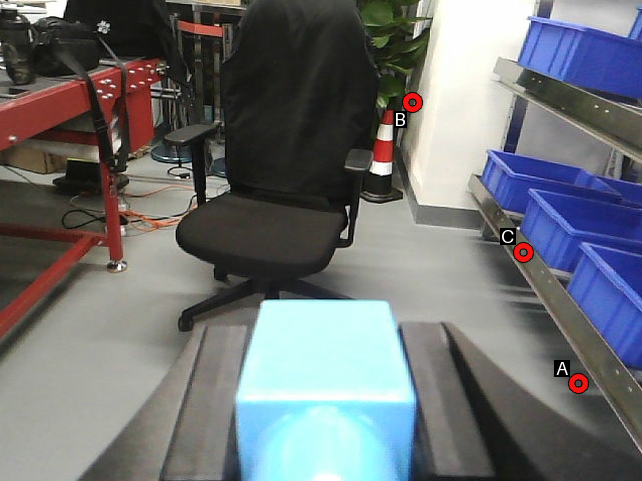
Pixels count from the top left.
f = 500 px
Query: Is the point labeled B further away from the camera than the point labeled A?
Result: Yes
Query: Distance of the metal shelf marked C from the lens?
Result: 5.5 ft
